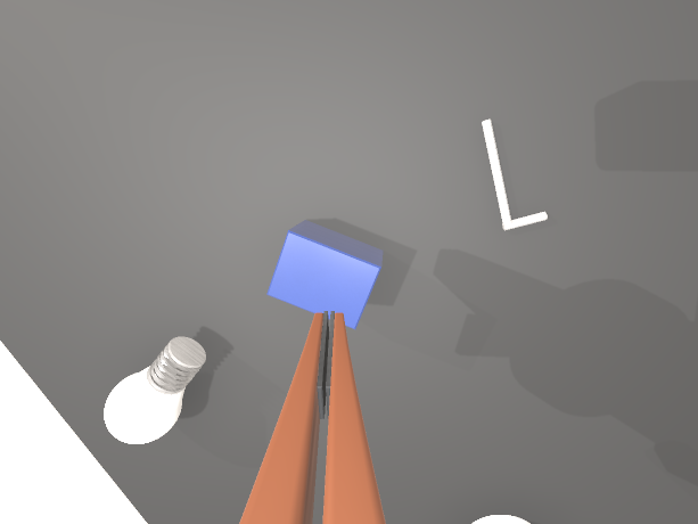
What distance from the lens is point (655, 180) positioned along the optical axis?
206 millimetres

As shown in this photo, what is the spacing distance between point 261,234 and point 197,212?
4.3 centimetres

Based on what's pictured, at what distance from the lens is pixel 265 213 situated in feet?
0.77

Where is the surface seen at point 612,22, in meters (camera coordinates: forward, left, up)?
(0.190, -0.134, 0.123)

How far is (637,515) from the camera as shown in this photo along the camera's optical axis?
0.847ft

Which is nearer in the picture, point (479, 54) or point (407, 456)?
point (479, 54)

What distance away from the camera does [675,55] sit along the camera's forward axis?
191 mm

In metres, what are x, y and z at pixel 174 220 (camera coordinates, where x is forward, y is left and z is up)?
(0.243, 0.111, 0.027)

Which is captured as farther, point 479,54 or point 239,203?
point 239,203

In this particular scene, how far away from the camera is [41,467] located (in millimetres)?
1370

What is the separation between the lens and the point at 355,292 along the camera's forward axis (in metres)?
0.20

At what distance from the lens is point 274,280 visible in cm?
20.1

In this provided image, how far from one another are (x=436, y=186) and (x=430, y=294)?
6.7 cm

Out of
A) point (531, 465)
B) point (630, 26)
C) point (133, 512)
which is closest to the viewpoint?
point (630, 26)

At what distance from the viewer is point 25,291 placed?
0.878ft

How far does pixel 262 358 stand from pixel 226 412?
0.05 metres

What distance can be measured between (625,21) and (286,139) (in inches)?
7.39
